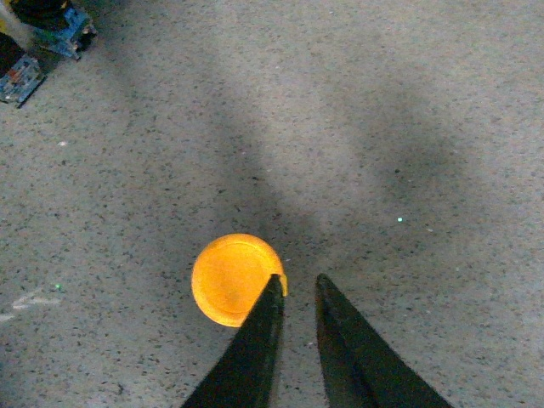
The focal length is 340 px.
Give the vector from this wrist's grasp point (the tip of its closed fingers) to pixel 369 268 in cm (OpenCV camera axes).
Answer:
(5.6, 1.7, 12.1)

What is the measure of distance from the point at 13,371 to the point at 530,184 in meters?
0.36

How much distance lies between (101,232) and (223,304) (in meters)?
0.12

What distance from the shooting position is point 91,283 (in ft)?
0.67

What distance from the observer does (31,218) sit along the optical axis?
215mm

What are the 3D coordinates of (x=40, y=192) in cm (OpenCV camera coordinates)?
(-15.3, -1.0, 22.1)

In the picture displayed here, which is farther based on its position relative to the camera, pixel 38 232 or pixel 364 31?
pixel 364 31

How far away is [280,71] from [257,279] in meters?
0.19

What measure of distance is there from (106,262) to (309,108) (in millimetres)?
179

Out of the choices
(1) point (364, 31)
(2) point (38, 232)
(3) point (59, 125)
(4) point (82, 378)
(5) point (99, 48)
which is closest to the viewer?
(4) point (82, 378)

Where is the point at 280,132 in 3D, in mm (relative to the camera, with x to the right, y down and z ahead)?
(6, -56, 251)

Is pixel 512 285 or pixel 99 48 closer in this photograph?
pixel 512 285

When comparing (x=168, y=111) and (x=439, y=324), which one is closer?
(x=439, y=324)

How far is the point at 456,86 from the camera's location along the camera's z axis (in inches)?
11.03

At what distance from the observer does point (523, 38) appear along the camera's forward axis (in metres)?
0.31

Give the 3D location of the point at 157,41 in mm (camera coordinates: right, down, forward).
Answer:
(-92, -133, 268)

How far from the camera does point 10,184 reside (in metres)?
0.22

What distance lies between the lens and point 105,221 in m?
0.22

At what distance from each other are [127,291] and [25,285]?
0.06 metres

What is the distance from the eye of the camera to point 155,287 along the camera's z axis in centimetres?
20.7

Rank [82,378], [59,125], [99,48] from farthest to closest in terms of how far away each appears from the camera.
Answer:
[99,48] → [59,125] → [82,378]

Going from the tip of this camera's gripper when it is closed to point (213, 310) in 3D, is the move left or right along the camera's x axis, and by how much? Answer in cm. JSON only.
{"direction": "left", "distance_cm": 3.1}

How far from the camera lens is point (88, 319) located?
198 mm

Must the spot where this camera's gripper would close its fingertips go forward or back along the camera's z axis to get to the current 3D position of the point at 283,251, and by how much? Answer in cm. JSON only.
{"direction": "forward", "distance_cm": 12.0}

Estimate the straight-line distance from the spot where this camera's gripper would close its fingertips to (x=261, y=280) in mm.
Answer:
41

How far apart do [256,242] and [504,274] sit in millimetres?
187

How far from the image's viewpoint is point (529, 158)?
262mm
